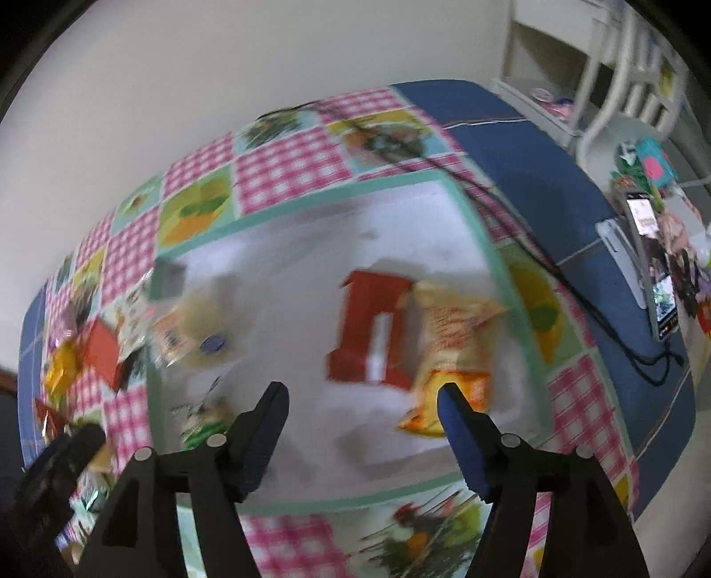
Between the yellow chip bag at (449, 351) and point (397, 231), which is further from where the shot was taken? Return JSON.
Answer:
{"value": "point (397, 231)"}
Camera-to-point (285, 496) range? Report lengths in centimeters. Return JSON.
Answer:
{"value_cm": 16}
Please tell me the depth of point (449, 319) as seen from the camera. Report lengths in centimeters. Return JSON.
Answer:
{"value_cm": 15}
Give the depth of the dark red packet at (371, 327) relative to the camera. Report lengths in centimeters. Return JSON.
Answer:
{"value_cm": 17}
